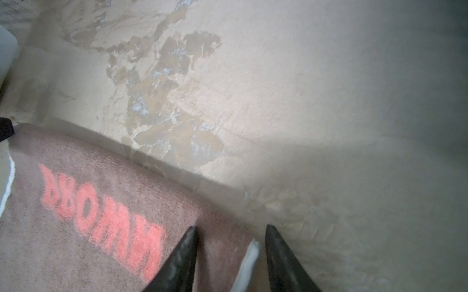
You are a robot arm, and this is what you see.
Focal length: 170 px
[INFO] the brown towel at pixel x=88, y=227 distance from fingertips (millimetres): 121
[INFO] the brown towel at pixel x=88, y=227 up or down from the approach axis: down
